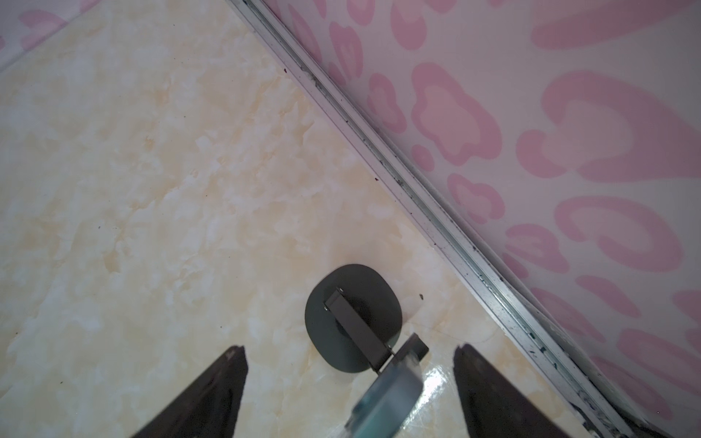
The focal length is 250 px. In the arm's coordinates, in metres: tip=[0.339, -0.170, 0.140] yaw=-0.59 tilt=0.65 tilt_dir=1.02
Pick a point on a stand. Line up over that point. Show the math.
Stand: pixel (341, 299)
Going straight down, the gripper lands at: (350, 309)
Gap right in the picture ≈ -0.007 m
Gap up in the picture ≈ 0.010 m
Picture right, in the arm's axes = (cos(yaw), sin(yaw)) = (cos(-0.59), sin(-0.59)) = (0.831, -0.556)
Picture up, in the arm's axes = (-sin(yaw), cos(yaw)) = (0.556, 0.831)
Move = gap right * picture right + gap up * picture up = -0.007 * (0.831, -0.556) + 0.010 * (0.556, 0.831) = (0.000, 0.012) m
New position = tip + move = (0.339, -0.170) + (0.000, 0.012) = (0.339, -0.158) m
Length of the move = sqrt(0.000^2 + 0.012^2) = 0.012 m
Already lined up (within 0.02 m)? 0.012 < 0.02, so yes
